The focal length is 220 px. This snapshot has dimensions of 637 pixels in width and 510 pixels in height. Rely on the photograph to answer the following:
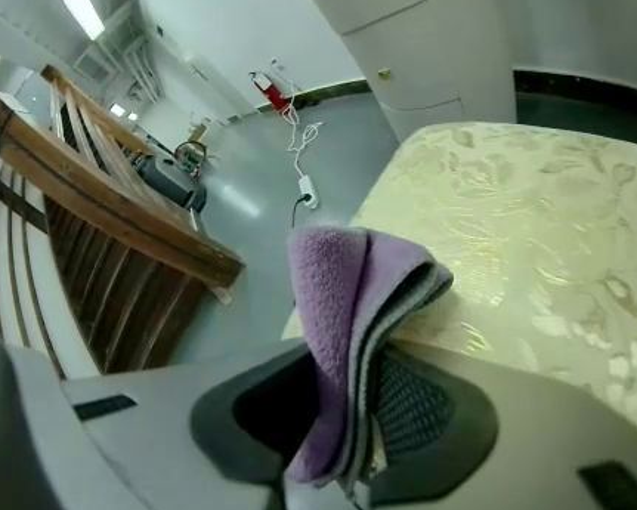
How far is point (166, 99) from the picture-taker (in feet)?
11.936

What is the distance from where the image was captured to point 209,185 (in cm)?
233.1

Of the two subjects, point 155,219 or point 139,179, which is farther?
point 139,179

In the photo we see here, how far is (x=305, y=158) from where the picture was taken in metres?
1.193

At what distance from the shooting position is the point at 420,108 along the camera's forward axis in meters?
0.417

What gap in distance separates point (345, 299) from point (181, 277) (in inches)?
53.50

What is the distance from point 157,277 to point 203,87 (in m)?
3.353

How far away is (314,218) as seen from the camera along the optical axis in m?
0.926

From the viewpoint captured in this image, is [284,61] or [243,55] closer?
[284,61]

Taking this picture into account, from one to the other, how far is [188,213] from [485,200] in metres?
2.114

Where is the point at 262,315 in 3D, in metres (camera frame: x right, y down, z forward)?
(-0.225, 0.243, 0.891)

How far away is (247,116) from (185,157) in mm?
1211

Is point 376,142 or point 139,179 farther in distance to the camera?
point 139,179

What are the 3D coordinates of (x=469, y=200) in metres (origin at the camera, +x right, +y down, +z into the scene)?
(0.096, -0.033, 0.120)

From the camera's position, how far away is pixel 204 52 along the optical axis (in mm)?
1785

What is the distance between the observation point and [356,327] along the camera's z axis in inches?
3.54

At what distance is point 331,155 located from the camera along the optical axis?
3.401 ft

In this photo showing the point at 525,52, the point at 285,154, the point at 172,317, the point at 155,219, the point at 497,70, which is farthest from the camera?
the point at 285,154

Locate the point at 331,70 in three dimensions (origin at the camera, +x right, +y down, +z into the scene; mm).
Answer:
(55, -1134, 1104)

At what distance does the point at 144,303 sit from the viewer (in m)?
1.235

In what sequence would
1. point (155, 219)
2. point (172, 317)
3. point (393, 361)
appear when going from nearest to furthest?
point (393, 361) → point (155, 219) → point (172, 317)

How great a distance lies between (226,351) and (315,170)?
0.943 m

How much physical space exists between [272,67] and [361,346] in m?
2.063
